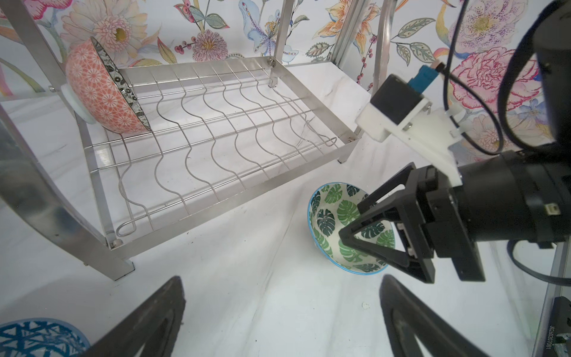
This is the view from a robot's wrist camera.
- EE-frame vertical error the orange-lattice bowl at pixel (99, 92): 2.5 inches up.
- the orange-lattice bowl at pixel (99, 92) left-right offset: 8.0 inches to the left.
